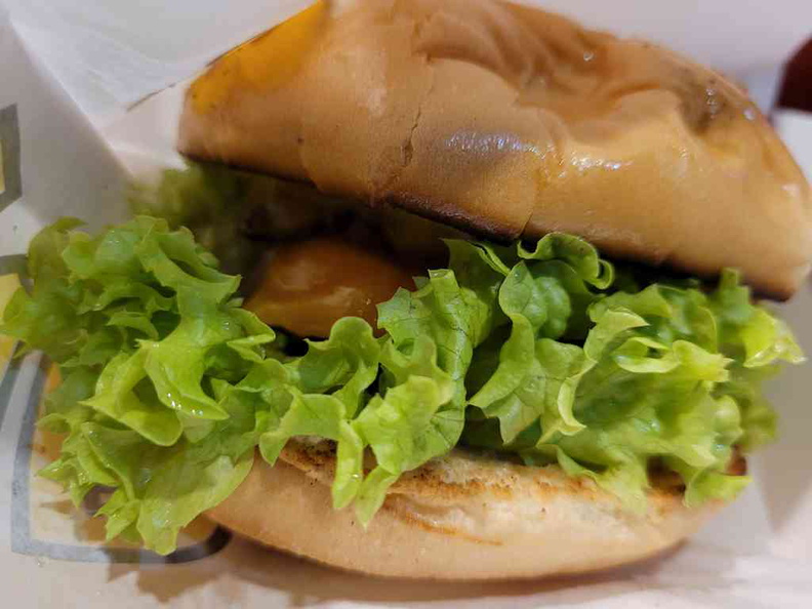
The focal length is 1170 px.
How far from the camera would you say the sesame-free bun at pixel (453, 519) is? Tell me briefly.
It's about 21.0 cm away.

